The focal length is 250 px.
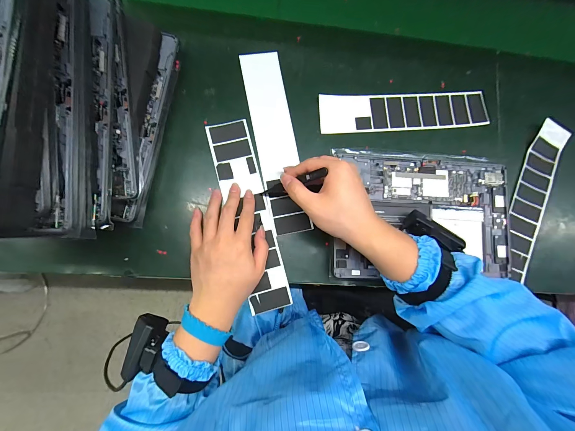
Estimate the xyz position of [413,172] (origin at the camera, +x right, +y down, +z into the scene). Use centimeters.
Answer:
(17.7, -6.0, 35.8)

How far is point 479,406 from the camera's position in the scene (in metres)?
0.203

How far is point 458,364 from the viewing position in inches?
9.65

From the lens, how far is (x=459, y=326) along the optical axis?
0.885 ft

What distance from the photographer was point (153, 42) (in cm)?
32.4

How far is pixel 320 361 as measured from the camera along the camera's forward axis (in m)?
0.276

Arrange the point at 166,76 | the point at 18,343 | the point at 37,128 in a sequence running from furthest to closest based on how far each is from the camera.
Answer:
the point at 18,343, the point at 166,76, the point at 37,128

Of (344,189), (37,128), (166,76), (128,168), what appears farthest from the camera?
(166,76)

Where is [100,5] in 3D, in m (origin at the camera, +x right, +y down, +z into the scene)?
(-0.205, -0.229, 0.279)

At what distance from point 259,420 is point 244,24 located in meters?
0.491

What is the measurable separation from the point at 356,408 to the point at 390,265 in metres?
0.137

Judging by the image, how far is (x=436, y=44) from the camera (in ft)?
1.322

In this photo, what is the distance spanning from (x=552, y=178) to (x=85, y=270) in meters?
0.696

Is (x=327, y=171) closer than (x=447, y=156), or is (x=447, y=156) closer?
(x=327, y=171)

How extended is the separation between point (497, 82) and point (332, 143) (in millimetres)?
293

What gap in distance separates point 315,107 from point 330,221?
197 mm

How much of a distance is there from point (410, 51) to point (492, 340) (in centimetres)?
40.6

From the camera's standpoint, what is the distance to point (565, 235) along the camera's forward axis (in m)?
0.400

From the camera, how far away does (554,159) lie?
1.355 ft

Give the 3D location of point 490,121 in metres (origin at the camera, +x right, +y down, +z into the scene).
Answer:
(0.313, -0.144, 0.393)

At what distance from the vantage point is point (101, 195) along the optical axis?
0.266m

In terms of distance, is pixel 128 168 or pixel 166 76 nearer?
pixel 128 168

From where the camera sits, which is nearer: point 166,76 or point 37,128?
point 37,128
